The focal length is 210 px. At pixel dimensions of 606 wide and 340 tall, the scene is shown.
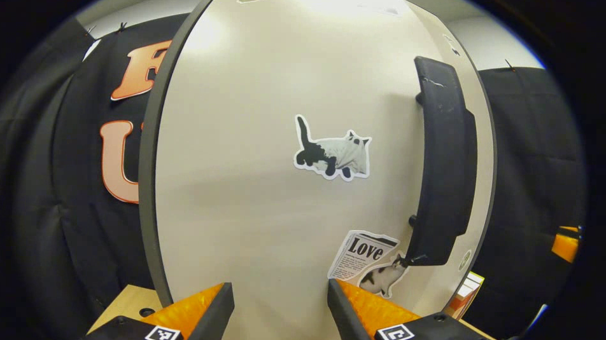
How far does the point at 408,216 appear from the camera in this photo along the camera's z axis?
0.151 metres

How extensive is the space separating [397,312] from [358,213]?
0.087 m

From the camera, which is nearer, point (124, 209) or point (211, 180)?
point (211, 180)

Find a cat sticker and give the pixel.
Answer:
(333,155)

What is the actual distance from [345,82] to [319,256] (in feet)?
0.520

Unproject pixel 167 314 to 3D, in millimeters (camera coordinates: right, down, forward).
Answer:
(-71, 87, 63)

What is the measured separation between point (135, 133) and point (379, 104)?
692mm

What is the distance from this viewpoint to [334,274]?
14.5cm

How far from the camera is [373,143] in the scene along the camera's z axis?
14.9cm

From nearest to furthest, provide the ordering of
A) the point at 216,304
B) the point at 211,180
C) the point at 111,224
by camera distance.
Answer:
the point at 216,304 < the point at 211,180 < the point at 111,224

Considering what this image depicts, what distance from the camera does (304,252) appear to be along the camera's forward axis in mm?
144

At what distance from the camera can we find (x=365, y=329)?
0.067m

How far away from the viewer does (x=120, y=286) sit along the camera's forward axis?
442mm

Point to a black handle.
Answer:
[443,164]

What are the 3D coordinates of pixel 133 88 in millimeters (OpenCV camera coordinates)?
(-578, -362, 484)

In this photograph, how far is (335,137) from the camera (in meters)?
0.148

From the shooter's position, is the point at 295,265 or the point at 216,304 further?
the point at 295,265

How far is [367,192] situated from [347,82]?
0.329ft

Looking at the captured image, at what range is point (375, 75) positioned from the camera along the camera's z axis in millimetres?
152
